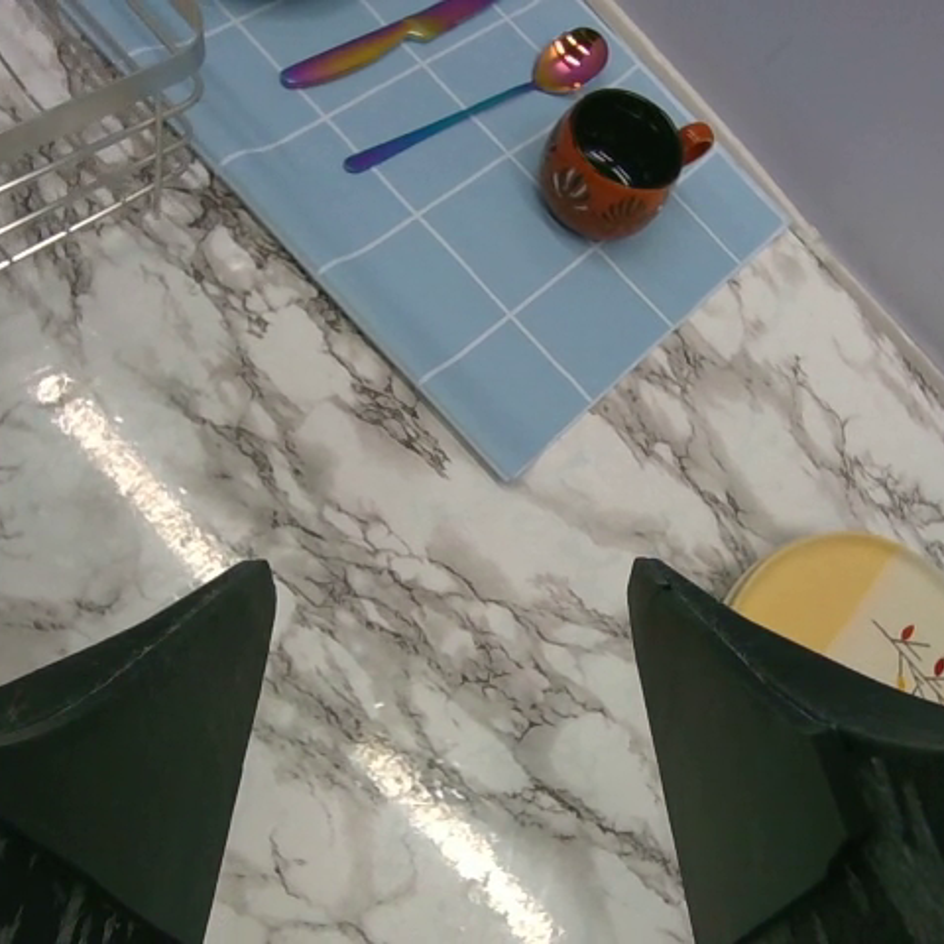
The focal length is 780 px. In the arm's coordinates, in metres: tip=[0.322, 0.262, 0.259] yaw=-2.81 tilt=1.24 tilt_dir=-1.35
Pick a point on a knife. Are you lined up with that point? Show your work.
Knife: at (345, 58)
Spot straight below the gripper: (320, 687)
Gap right in the picture ~ -0.008 m (measured in the arm's xy plane; from this camera angle, the point appears right of the landing spot)
Gap up in the picture ~ 0.376 m
Picture right, in the arm's axes = (cos(yaw), sin(yaw)) = (cos(-2.81), sin(-2.81)) = (-0.946, -0.326)
Picture up, in the arm's axes = (-sin(yaw), cos(yaw)) = (0.326, -0.946)
Move = gap right * picture right + gap up * picture up = -0.008 * (-0.946, -0.326) + 0.376 * (0.326, -0.946) = (0.130, -0.353) m
Target = tip + move = (0.322, 0.262) + (0.130, -0.353) = (0.452, -0.091) m
Distance to move = sqrt(0.130**2 + (-0.353)**2) = 0.376 m
Lined up (within 0.02 m)? 0.376 >= 0.02, so no
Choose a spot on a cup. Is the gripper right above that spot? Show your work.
Cup: at (616, 156)
Spot straight below the gripper: (320, 687)
Gap right in the picture ~ 0.162 m
Gap up in the picture ~ 0.323 m
Picture right, in the arm's axes = (cos(yaw), sin(yaw)) = (cos(-2.81), sin(-2.81)) = (-0.946, -0.326)
Picture up, in the arm's axes = (-sin(yaw), cos(yaw)) = (0.326, -0.946)
Move = gap right * picture right + gap up * picture up = 0.162 * (-0.946, -0.326) + 0.323 * (0.326, -0.946) = (-0.048, -0.358) m
Target = tip + move = (0.322, 0.262) + (-0.048, -0.358) = (0.274, -0.096) m
Distance to move = sqrt((-0.048)**2 + (-0.358)**2) = 0.361 m
Lined up (within 0.02 m)? 0.361 >= 0.02, so no
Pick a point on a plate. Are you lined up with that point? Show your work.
Plate: at (848, 594)
Spot straight below the gripper: (320, 687)
Gap right in the picture ~ 0.302 m
Gap up in the picture ~ 0.054 m
Picture right, in the arm's axes = (cos(yaw), sin(yaw)) = (cos(-2.81), sin(-2.81)) = (-0.946, -0.326)
Picture up, in the arm's axes = (-sin(yaw), cos(yaw)) = (0.326, -0.946)
Move = gap right * picture right + gap up * picture up = 0.302 * (-0.946, -0.326) + 0.054 * (0.326, -0.946) = (-0.268, -0.150) m
Target = tip + move = (0.322, 0.262) + (-0.268, -0.150) = (0.054, 0.112) m
Distance to move = sqrt((-0.268)**2 + (-0.150)**2) = 0.307 m
Lined up (within 0.02 m)? 0.307 >= 0.02, so no
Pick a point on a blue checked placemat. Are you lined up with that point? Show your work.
Blue checked placemat: at (510, 319)
Spot straight below the gripper: (320, 687)
Gap right in the picture ~ 0.099 m
Gap up in the picture ~ 0.212 m
Picture right, in the arm's axes = (cos(yaw), sin(yaw)) = (cos(-2.81), sin(-2.81)) = (-0.946, -0.326)
Picture up, in the arm's axes = (-sin(yaw), cos(yaw)) = (0.326, -0.946)
Move = gap right * picture right + gap up * picture up = 0.099 * (-0.946, -0.326) + 0.212 * (0.326, -0.946) = (-0.025, -0.233) m
Target = tip + move = (0.322, 0.262) + (-0.025, -0.233) = (0.297, 0.029) m
Distance to move = sqrt((-0.025)**2 + (-0.233)**2) = 0.234 m
Lined up (within 0.02 m)? 0.234 >= 0.02, so no
